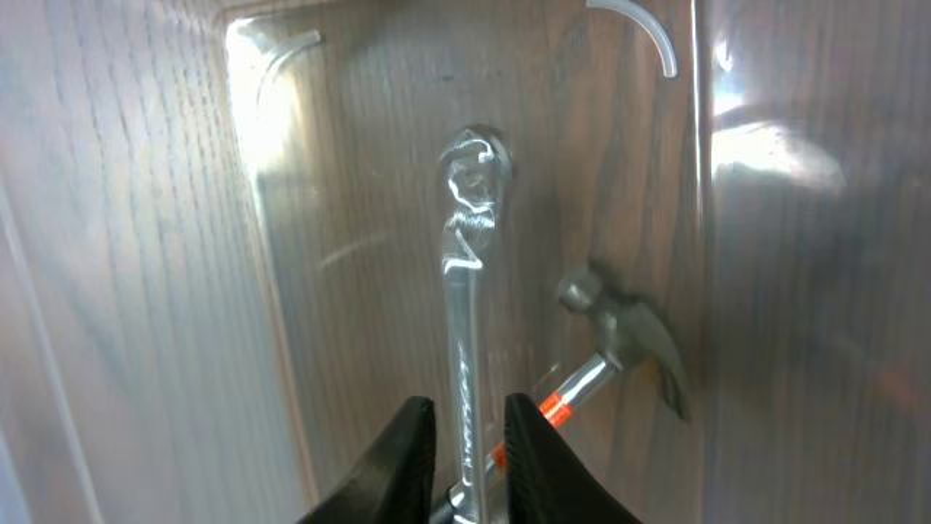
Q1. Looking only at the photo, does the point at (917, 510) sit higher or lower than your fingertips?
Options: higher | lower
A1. lower

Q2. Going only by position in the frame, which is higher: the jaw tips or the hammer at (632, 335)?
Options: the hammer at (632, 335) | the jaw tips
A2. the hammer at (632, 335)

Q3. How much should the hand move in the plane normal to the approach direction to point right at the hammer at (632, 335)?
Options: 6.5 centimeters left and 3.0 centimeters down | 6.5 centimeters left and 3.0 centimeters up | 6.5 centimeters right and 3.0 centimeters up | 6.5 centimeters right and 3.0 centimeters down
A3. 6.5 centimeters right and 3.0 centimeters down

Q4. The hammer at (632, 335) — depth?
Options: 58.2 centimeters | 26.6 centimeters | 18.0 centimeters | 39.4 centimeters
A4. 18.0 centimeters

